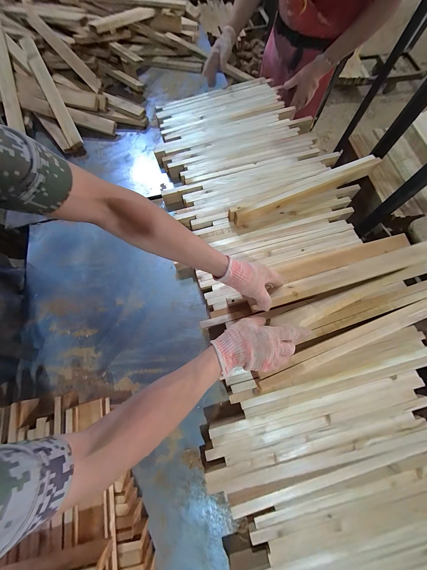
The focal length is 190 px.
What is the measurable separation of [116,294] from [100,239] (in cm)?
21.3

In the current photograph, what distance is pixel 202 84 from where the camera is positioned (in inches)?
33.81

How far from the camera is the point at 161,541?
0.416m

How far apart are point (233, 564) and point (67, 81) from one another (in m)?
1.689

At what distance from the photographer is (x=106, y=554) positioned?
327mm

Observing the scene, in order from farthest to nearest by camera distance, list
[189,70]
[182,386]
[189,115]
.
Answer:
[189,70] > [189,115] > [182,386]

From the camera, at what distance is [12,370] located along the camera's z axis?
20.55 inches

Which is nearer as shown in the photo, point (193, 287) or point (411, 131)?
point (193, 287)

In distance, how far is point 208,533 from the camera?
41.9 cm

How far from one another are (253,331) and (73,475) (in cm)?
29.7

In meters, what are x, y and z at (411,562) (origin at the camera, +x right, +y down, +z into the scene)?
(0.366, 0.514, 0.355)

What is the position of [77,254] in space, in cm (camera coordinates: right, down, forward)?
(-45.6, -10.3, 63.7)

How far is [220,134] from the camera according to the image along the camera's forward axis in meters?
0.711

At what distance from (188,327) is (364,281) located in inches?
17.87

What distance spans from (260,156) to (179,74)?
720 millimetres

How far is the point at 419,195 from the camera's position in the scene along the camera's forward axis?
0.785 meters

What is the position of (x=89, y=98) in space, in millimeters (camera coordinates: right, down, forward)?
(-521, -786, 795)

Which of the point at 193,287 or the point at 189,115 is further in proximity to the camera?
the point at 189,115

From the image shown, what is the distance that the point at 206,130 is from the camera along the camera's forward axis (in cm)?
72.7

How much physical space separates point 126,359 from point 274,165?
2.575ft

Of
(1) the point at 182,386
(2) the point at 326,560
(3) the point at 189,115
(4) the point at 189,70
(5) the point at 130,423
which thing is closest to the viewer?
(5) the point at 130,423

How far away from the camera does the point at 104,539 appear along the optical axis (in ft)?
1.128
